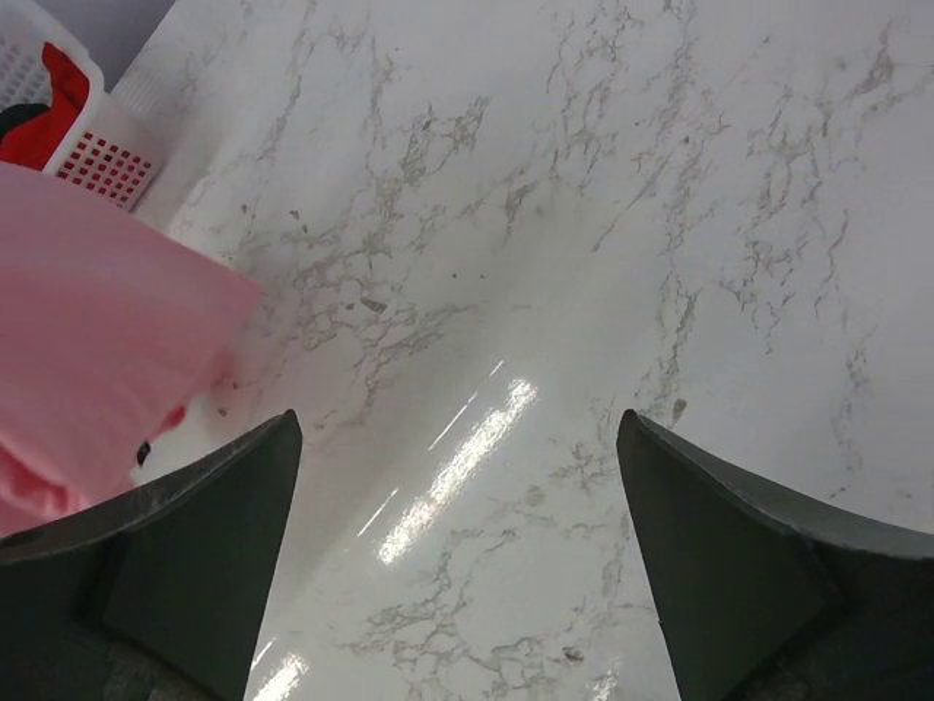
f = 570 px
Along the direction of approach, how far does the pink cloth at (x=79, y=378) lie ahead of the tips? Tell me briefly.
102 mm more.
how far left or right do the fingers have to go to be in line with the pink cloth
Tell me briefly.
Maybe 200 mm to the left.
